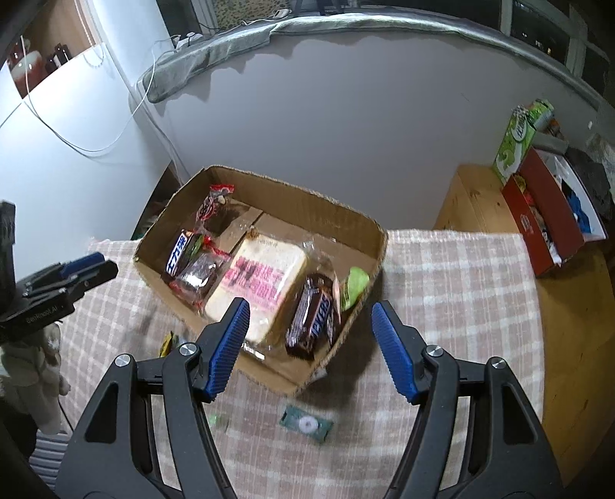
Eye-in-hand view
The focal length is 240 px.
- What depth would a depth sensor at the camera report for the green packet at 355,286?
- Approx. 201 mm
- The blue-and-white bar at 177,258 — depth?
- Approx. 266 mm
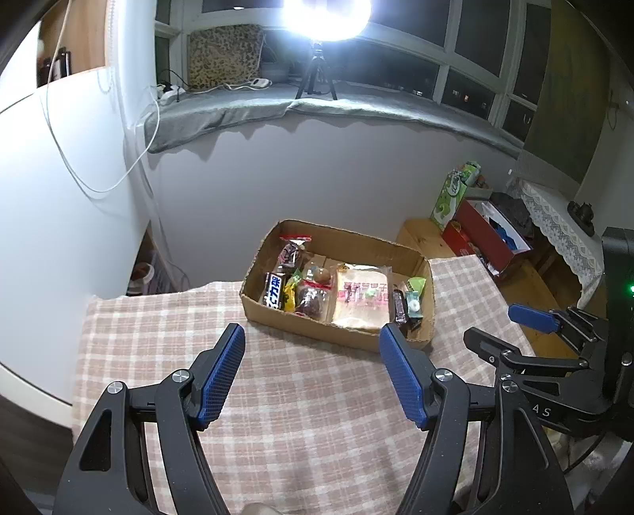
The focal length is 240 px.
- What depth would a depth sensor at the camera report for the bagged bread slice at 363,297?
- Approx. 339 mm
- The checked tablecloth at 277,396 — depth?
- Approx. 273 mm
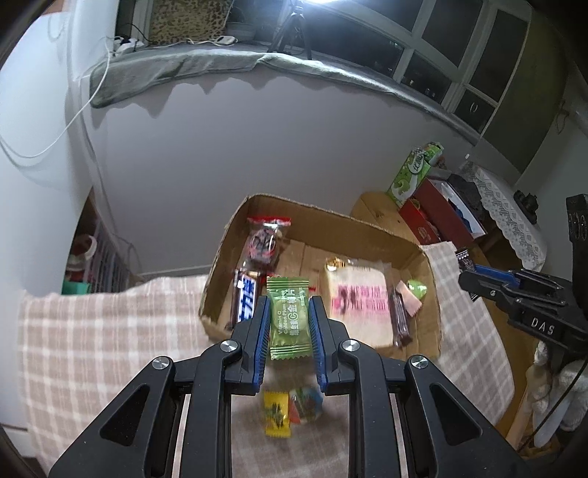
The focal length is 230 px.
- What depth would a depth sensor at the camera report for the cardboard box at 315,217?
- Approx. 285 mm
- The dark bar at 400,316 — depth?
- Approx. 241 mm
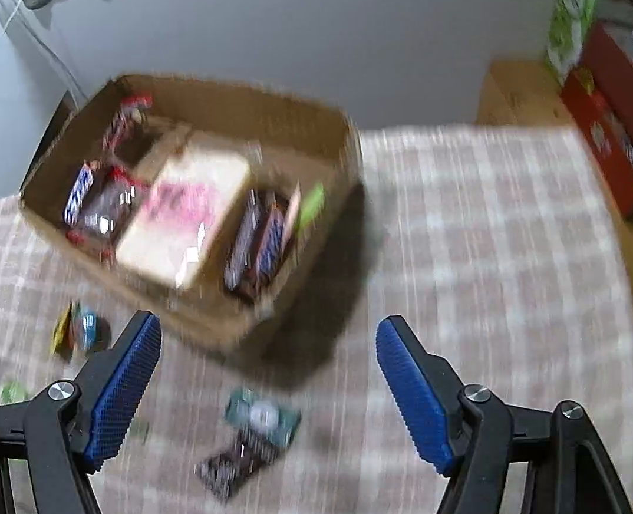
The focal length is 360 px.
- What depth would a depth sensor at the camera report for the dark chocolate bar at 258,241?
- Approx. 222 mm
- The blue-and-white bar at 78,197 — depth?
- Approx. 272 mm
